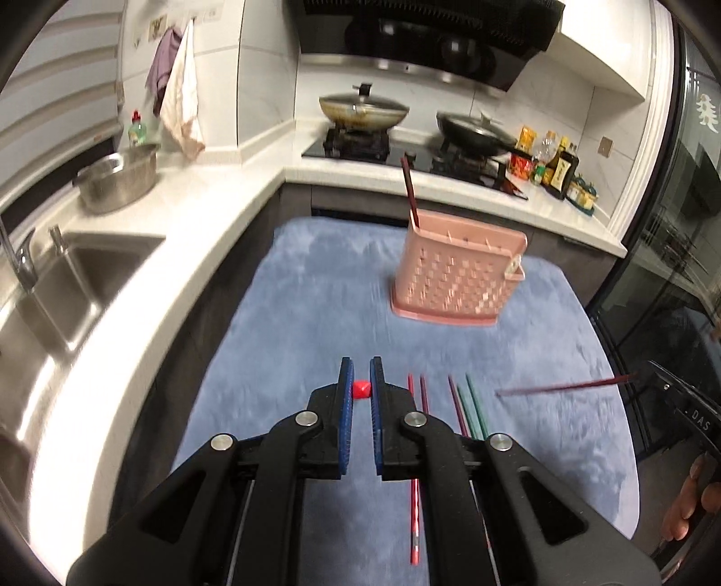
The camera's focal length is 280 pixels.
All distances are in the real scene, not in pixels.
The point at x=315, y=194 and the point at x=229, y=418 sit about 64 centimeters from each other.
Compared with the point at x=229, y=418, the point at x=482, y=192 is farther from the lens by 47 centimeters.
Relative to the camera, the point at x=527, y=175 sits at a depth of 101 centimeters.
